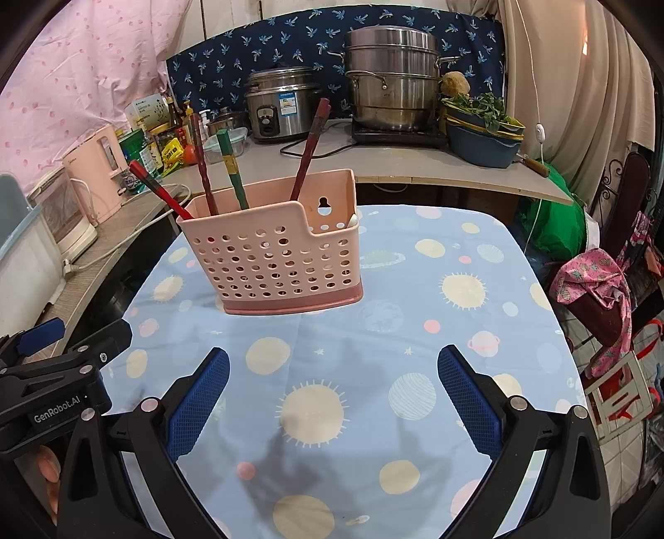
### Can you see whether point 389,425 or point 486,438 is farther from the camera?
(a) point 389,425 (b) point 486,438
a

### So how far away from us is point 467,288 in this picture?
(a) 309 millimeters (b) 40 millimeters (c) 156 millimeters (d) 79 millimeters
a

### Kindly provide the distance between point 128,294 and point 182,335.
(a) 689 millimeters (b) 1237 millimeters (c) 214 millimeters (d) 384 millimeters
d

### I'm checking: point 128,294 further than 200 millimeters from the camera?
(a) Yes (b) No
a

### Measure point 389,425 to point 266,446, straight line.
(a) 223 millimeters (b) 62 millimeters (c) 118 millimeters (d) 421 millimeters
c

